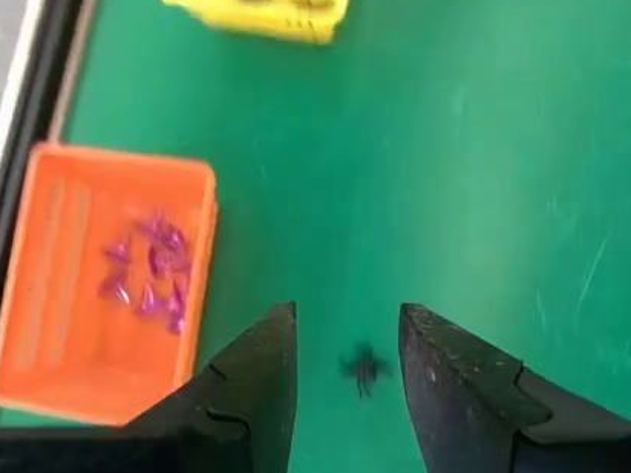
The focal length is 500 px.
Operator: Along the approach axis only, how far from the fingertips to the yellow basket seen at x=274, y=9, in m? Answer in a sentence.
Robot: The along-axis distance from the fingertips to the yellow basket seen at x=274, y=9 works out to 0.222 m.
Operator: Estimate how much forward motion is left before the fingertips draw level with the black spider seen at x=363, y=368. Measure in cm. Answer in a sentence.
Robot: Only counting the approach direction, the black spider seen at x=363, y=368 is forward of the fingertip plane by 17.4 cm.
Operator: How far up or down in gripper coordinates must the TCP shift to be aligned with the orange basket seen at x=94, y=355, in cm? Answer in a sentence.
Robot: The gripper's vertical error to the orange basket seen at x=94, y=355, expressed in its own frame, is 13.3 cm down.
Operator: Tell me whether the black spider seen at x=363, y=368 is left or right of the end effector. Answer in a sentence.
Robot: The lateral correction needed for the black spider seen at x=363, y=368 is to the right.
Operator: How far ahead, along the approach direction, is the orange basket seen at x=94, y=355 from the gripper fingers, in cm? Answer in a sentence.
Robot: The gripper's remaining advance to be level with the orange basket seen at x=94, y=355 is 18.9 cm.
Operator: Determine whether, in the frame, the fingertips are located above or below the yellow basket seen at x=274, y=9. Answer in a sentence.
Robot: In the frame, the fingertips are below the yellow basket seen at x=274, y=9.
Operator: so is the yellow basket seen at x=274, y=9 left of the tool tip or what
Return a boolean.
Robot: true
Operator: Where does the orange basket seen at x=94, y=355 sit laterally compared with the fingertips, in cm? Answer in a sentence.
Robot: The arm's lateral step to align the jaws with the orange basket seen at x=94, y=355 is 15.3 cm left.
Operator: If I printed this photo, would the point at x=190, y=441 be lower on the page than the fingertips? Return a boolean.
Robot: True.
